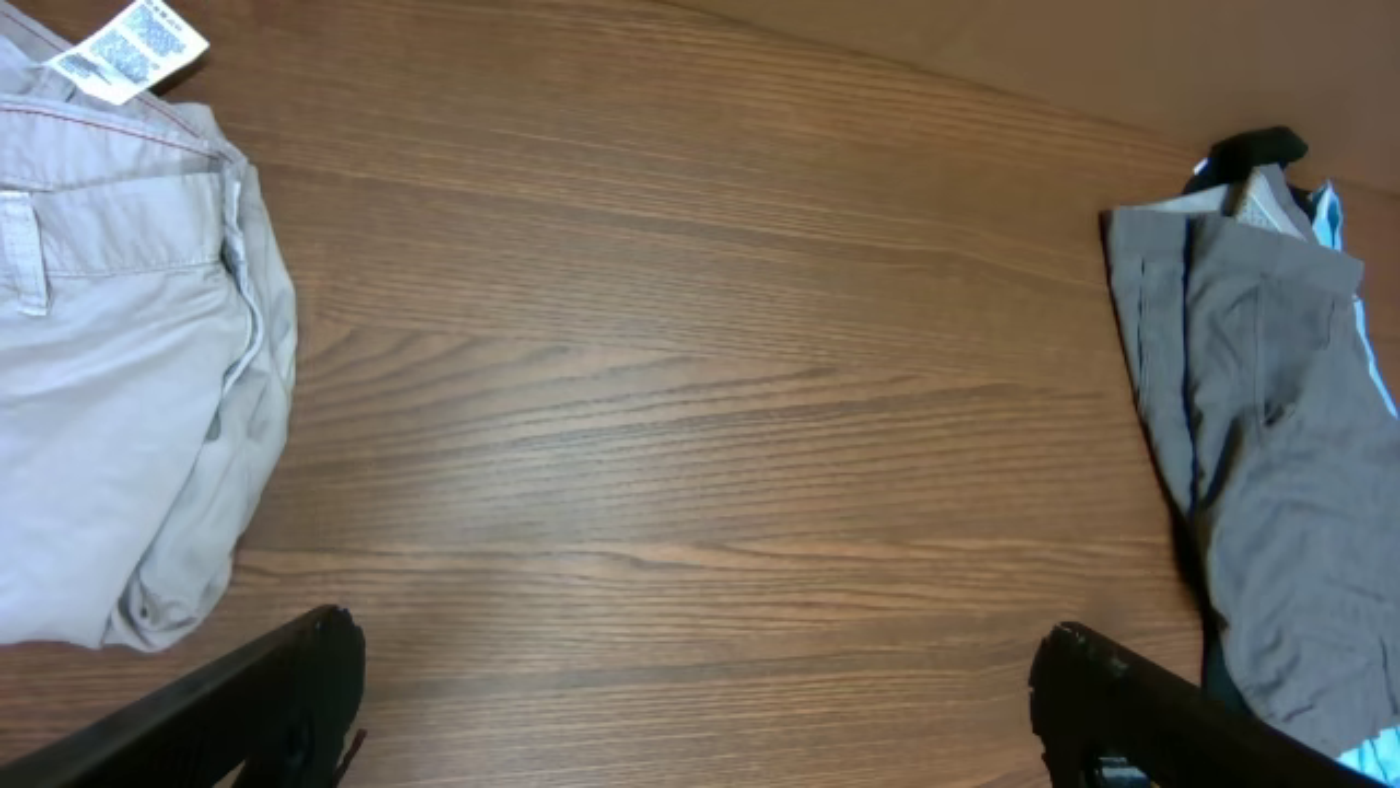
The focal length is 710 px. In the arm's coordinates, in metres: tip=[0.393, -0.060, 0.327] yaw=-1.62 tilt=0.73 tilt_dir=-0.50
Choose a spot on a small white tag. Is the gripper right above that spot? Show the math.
Small white tag: at (147, 44)
Spot straight below the gripper: (483, 554)
Offset right in the picture: about -0.187 m
Offset up in the picture: about 0.259 m
Picture right, in the arm's axes = (cos(yaw), sin(yaw)) = (cos(-1.62), sin(-1.62)) = (-0.049, -0.999)
Picture up, in the arm's axes = (-sin(yaw), cos(yaw)) = (0.999, -0.049)
Move = offset right * picture right + offset up * picture up = -0.187 * (-0.049, -0.999) + 0.259 * (0.999, -0.049) = (0.268, 0.174) m
Goal = tip + move = (0.393, -0.060) + (0.268, 0.174) = (0.661, 0.114) m
Length of the move = sqrt(0.268^2 + 0.174^2) = 0.320 m
Lined up (within 0.02 m)? 0.320 >= 0.02, so no
